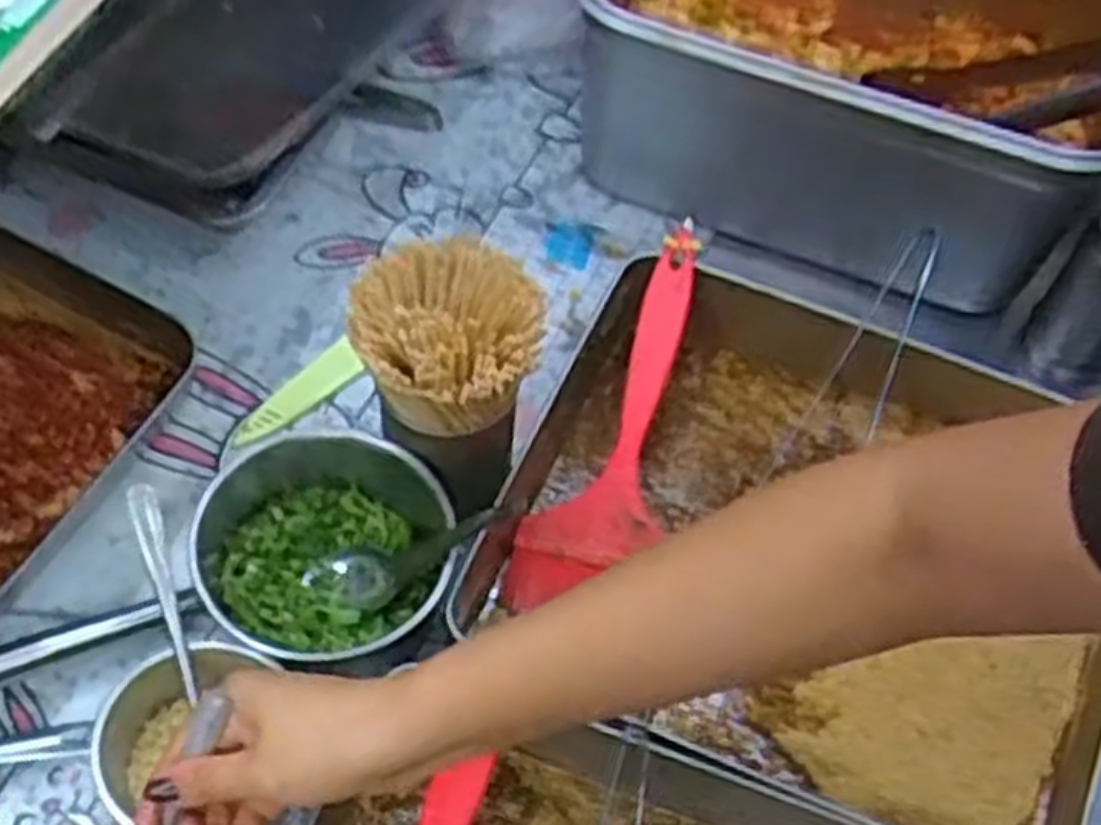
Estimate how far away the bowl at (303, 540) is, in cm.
64.7
